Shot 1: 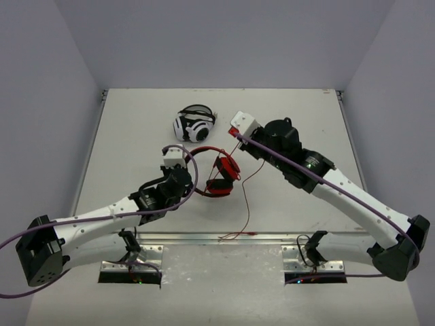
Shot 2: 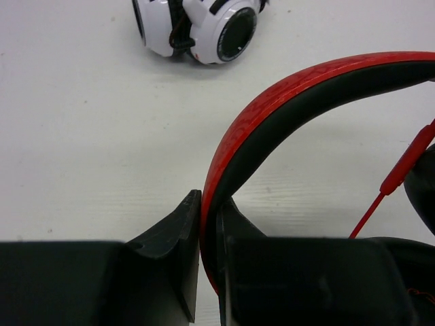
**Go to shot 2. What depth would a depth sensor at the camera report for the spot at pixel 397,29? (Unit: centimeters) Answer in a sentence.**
From where the picture was taken, the spot at pixel 397,29 is about 41.9 cm away.

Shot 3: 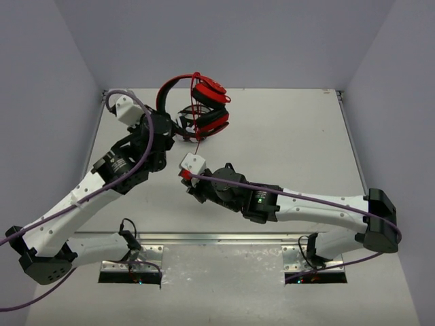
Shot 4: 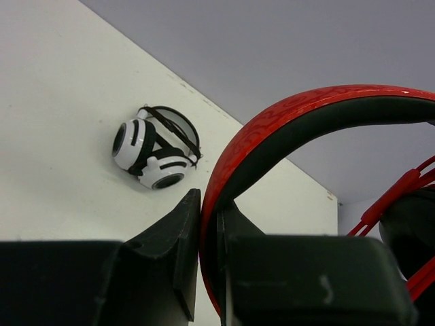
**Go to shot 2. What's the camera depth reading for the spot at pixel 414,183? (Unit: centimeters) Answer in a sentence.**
The spot at pixel 414,183 has a depth from the camera of 14.6 cm.

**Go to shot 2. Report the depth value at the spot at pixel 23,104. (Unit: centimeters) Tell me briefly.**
The spot at pixel 23,104 sits 31.1 cm from the camera.

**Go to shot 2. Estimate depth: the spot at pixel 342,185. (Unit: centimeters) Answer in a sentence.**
The spot at pixel 342,185 has a depth from the camera of 32.5 cm.

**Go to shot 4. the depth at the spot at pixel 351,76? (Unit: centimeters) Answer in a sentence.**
Looking through the camera, the spot at pixel 351,76 is about 57.3 cm away.

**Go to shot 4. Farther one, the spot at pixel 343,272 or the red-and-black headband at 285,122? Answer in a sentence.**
Comparing the red-and-black headband at 285,122 and the spot at pixel 343,272, the more distant object is the red-and-black headband at 285,122.

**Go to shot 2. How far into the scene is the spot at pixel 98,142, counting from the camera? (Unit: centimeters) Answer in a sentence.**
The camera depth at the spot at pixel 98,142 is 30.8 cm.

